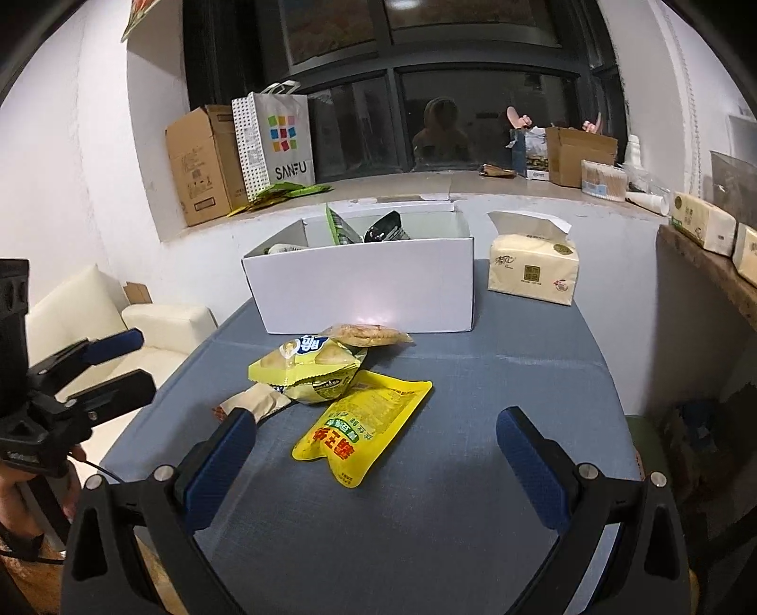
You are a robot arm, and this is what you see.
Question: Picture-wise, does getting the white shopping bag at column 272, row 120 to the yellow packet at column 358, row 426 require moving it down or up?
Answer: down

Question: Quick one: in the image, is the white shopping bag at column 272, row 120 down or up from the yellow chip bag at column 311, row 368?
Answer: up

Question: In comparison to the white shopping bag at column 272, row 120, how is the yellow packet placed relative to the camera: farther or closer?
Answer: closer

